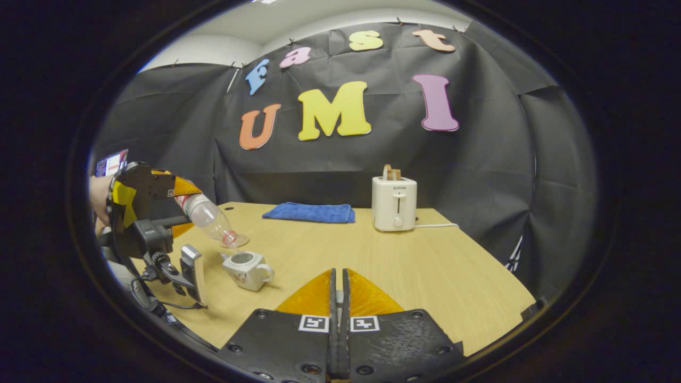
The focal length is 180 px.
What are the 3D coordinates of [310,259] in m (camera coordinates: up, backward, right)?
(-0.154, -0.333, -0.068)

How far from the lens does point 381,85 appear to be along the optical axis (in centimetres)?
56.9

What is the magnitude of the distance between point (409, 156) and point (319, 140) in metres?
0.402

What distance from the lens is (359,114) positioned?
634 mm

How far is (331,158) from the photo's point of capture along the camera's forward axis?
28.35 inches

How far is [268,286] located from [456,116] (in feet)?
2.591

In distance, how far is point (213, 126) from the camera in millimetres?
890

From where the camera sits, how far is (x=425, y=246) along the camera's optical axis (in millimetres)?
359

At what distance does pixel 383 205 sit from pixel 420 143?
329mm

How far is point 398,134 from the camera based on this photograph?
588 millimetres

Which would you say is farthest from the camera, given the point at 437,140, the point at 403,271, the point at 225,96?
the point at 225,96

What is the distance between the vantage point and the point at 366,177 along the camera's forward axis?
0.682 meters

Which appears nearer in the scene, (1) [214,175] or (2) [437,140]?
(2) [437,140]

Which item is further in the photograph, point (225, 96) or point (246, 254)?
point (225, 96)

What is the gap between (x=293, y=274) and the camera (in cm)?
27.5

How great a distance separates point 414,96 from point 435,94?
0.295 ft

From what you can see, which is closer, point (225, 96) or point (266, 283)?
point (266, 283)

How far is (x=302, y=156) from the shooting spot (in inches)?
30.11

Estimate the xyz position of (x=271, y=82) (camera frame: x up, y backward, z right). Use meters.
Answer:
(0.836, -0.788, -0.464)

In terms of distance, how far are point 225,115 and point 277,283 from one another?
1336 mm

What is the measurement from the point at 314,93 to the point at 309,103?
0.223ft

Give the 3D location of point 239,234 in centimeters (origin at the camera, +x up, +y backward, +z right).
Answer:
(-13.4, -43.7, -31.4)

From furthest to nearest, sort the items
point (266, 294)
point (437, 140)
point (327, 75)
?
1. point (327, 75)
2. point (437, 140)
3. point (266, 294)
